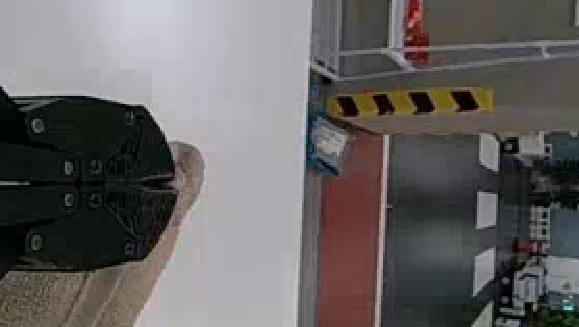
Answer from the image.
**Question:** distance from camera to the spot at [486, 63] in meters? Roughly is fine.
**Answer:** 1.7 m

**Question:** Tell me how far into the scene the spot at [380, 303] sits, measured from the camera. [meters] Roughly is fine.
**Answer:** 3.1 m

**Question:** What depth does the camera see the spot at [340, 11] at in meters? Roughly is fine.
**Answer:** 2.3 m

